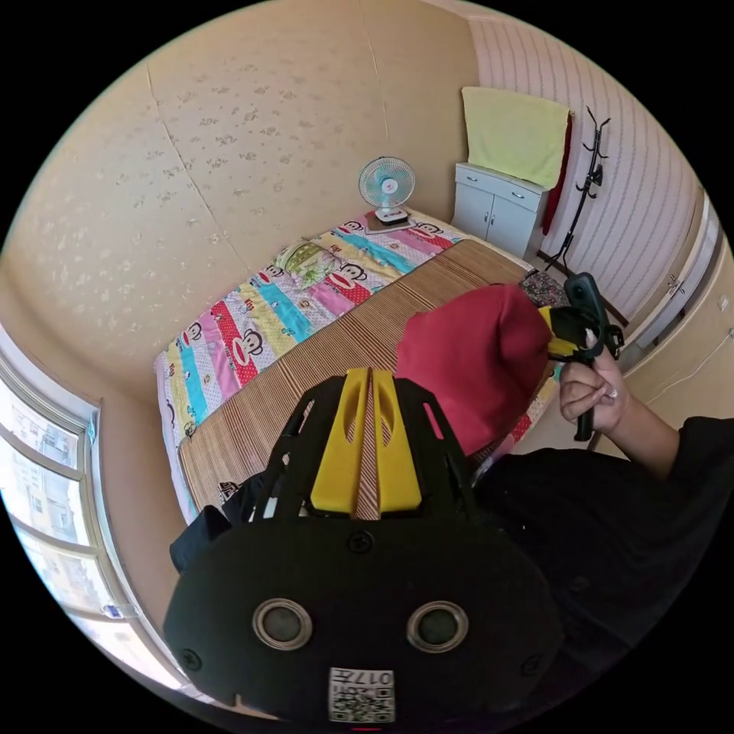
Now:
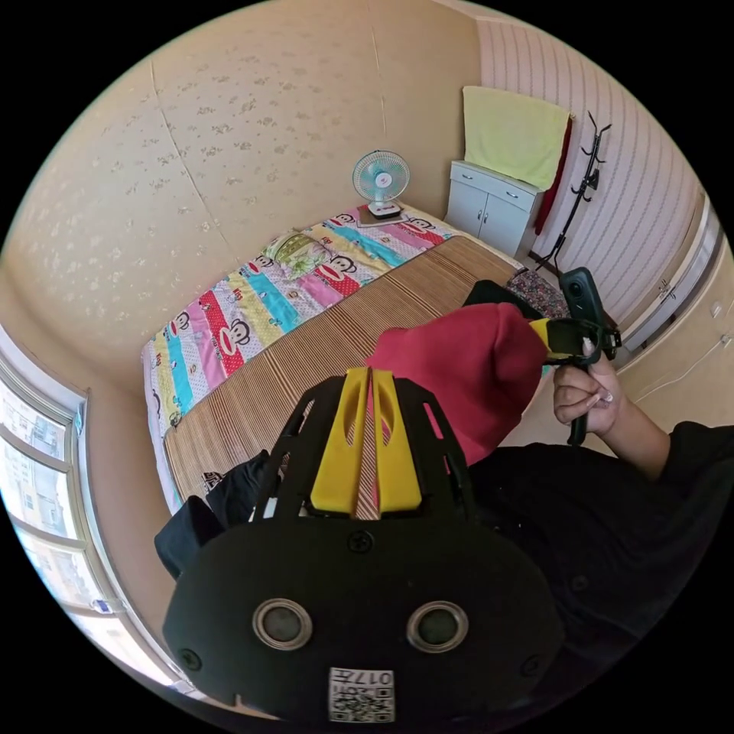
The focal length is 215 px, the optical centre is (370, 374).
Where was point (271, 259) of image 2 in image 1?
[281, 269]
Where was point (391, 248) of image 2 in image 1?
[401, 255]
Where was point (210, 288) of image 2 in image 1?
[222, 299]
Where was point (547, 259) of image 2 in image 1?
[556, 258]
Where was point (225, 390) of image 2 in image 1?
[239, 400]
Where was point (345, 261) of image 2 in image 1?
[355, 268]
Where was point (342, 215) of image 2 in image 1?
[349, 222]
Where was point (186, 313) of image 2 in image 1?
[198, 323]
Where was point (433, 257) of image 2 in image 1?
[443, 262]
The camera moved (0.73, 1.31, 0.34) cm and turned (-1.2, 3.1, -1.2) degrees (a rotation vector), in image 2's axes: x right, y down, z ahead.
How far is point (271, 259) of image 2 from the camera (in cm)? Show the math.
In image 1: (281, 269)
Lens distortion: too large to triangulate
Depth by eye: about 105.2 cm
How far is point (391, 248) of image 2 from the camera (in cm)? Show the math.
In image 1: (401, 255)
Lens distortion: too large to triangulate
Depth by eye: about 100.7 cm
